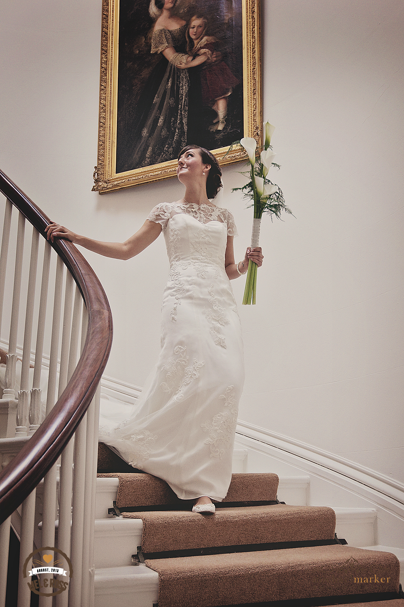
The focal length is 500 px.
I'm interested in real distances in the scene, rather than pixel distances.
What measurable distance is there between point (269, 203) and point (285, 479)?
1.50 meters

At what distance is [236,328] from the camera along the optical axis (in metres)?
2.50

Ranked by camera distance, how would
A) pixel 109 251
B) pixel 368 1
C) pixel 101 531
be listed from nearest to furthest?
pixel 101 531 < pixel 109 251 < pixel 368 1

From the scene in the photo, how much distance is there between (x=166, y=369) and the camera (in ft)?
7.74

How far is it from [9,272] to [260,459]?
246 centimetres

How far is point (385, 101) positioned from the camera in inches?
117

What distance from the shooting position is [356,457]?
277 centimetres

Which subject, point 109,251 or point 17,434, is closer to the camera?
point 17,434

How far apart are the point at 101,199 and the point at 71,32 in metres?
1.60

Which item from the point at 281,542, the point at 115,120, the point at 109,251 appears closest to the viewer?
the point at 281,542

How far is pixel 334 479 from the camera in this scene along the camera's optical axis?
2.80 meters

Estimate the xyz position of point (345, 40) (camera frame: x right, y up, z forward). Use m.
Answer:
(0.94, 1.72, 3.25)

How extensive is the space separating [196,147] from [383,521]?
2.23 metres

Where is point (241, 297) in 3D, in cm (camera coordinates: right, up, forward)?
(28, 4, 355)

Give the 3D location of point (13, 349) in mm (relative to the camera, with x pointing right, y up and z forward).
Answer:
(-839, -204, 2215)

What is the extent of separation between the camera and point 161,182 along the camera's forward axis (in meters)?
3.94

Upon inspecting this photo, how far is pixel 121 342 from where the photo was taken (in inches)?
153

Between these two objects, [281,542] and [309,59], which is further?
[309,59]

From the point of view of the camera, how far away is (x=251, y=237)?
101 inches

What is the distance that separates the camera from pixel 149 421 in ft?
7.52

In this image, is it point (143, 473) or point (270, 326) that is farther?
point (270, 326)

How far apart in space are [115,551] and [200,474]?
488mm

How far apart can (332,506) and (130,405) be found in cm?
158
